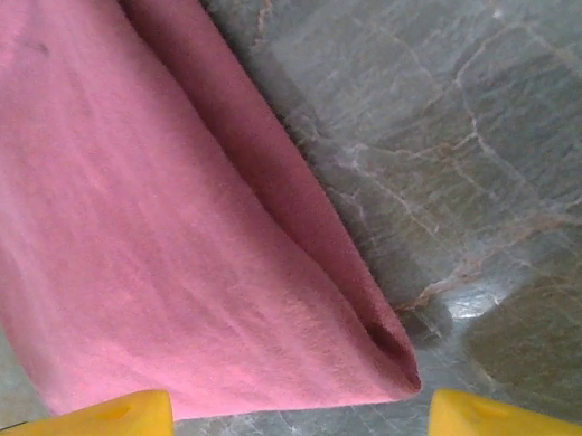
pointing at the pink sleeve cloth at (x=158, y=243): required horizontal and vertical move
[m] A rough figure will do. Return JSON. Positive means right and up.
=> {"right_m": -0.04, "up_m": 0.02}
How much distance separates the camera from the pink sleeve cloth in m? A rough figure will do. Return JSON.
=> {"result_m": 0.11}
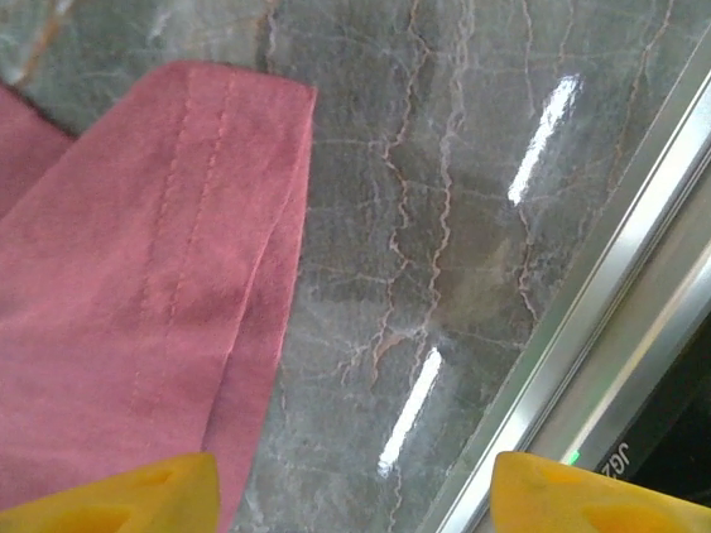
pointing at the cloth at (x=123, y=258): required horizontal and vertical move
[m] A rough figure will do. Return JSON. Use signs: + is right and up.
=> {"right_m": -0.05, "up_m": 0.03}
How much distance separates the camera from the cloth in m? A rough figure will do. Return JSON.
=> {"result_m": 0.11}
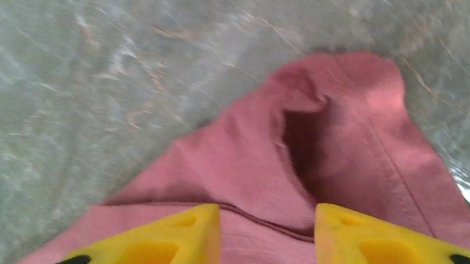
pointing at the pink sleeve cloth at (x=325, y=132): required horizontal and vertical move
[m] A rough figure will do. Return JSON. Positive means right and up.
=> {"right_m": 0.02, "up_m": 0.00}
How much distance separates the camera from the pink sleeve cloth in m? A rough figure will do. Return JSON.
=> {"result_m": 0.13}
